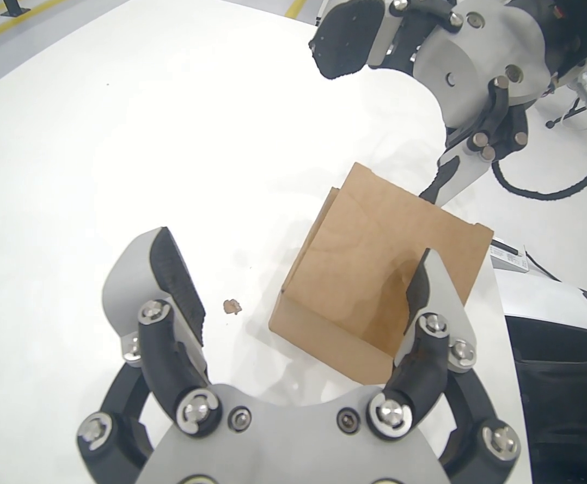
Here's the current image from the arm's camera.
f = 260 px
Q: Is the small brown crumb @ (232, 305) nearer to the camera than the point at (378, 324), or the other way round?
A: Looks like the point at (378, 324).
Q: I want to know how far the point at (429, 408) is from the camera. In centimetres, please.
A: Close to 6 cm.
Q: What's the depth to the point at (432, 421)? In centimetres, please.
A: That's 18 cm.
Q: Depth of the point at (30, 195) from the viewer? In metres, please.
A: I'd say 0.21 m.
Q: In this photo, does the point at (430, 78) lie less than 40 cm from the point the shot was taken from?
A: yes
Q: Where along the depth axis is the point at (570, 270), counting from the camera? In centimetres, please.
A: Depth: 120 cm.
